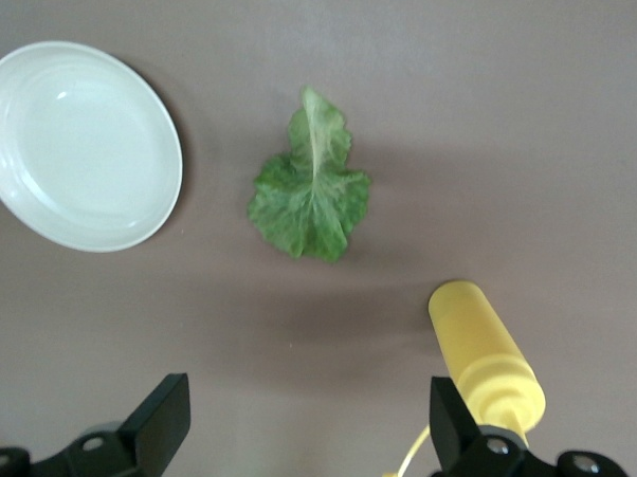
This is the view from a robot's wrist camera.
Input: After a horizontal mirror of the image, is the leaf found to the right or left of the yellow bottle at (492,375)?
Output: right
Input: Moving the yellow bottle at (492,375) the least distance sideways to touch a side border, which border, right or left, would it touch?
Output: right
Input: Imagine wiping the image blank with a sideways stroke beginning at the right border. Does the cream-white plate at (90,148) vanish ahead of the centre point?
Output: no
